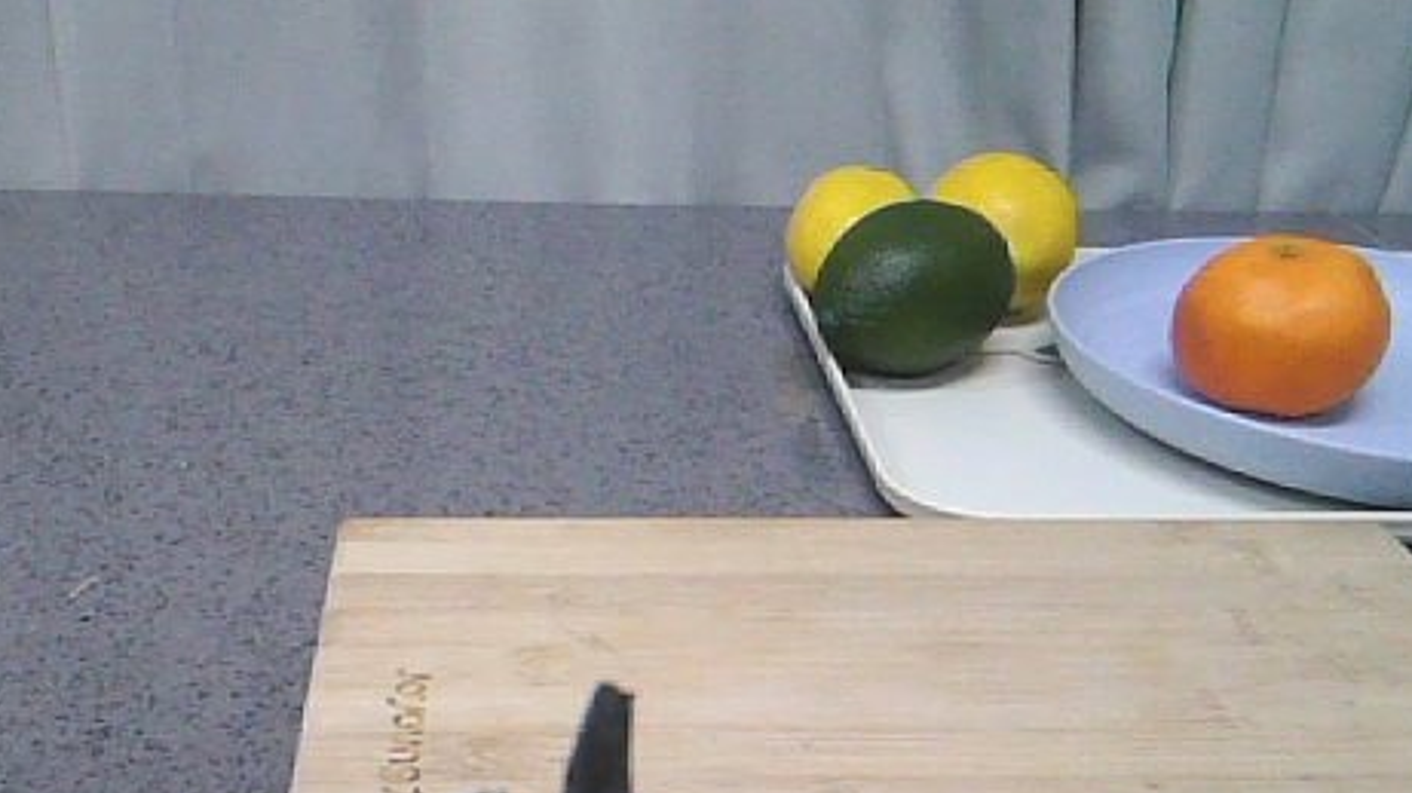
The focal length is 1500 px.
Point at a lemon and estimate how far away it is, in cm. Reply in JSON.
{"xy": [837, 197], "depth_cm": 64.7}
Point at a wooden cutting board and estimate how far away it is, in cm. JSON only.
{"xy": [987, 773], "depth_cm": 36.2}
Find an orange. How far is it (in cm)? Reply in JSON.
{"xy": [1281, 329], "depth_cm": 53.4}
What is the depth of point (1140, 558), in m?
0.455
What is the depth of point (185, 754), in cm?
38.6
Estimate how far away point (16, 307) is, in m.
0.650
